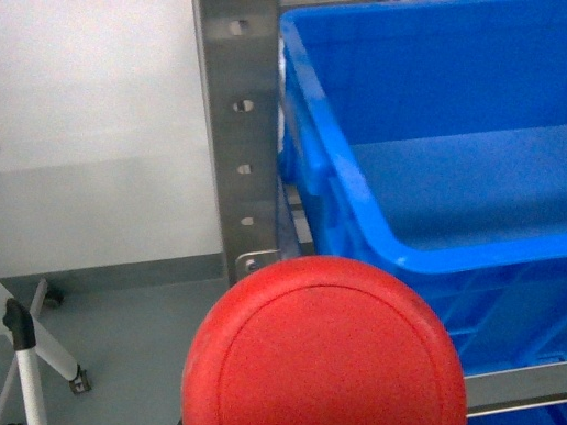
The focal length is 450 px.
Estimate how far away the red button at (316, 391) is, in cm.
6.5
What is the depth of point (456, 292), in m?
0.24
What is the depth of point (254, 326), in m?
0.06
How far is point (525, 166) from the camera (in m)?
0.52
